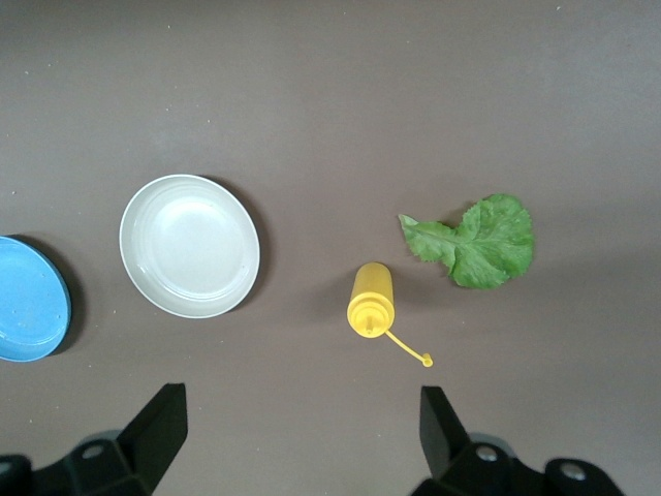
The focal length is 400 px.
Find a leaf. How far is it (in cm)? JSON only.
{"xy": [490, 247], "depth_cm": 49.8}
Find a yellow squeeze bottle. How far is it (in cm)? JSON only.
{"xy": [370, 312], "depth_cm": 38.9}
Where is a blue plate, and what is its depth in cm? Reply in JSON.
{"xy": [35, 304], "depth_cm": 59.3}
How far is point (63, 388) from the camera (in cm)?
64.1
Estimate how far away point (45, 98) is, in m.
0.538
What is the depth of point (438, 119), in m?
0.481
